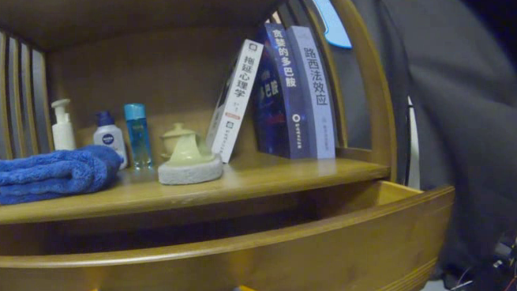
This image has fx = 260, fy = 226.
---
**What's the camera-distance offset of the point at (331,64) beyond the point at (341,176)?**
122 millimeters

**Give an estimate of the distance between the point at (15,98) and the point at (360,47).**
563 millimeters

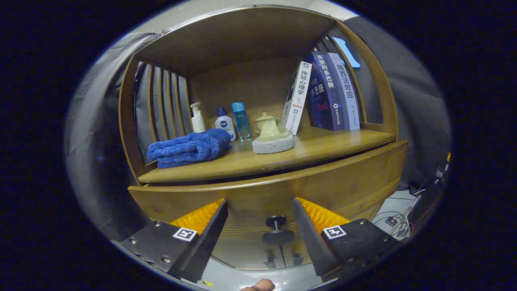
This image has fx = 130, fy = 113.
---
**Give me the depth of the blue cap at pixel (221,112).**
428 millimeters

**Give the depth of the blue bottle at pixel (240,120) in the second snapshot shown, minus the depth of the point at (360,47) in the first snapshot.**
102 millimeters

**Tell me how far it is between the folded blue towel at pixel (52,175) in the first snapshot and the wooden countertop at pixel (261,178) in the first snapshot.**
241 millimeters

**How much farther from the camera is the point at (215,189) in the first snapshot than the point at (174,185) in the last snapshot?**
55 millimeters

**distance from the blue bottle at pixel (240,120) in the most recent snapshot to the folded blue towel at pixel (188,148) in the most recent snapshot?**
235 millimeters

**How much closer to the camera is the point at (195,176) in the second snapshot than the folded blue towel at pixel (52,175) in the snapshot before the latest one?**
48 millimeters

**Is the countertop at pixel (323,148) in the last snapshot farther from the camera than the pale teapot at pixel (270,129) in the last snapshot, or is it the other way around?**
The pale teapot

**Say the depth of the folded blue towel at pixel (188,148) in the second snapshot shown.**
222 millimeters

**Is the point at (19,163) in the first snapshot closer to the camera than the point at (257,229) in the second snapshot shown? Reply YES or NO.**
NO

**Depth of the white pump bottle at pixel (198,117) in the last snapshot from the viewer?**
416 millimeters

